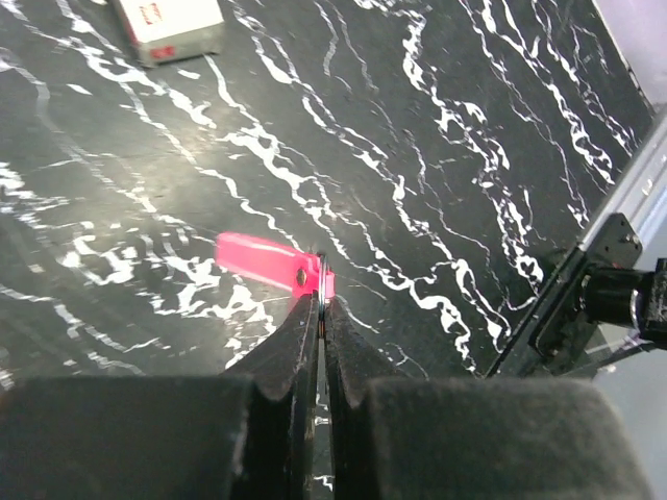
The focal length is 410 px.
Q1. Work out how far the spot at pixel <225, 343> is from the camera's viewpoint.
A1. 29.9 cm

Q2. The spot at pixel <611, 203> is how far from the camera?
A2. 47.3 cm

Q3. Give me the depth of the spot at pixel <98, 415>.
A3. 3.2 cm

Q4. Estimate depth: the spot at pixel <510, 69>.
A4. 40.0 cm

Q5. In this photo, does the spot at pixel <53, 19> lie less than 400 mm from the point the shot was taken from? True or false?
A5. True

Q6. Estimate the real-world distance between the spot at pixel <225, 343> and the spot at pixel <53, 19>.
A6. 23.5 cm

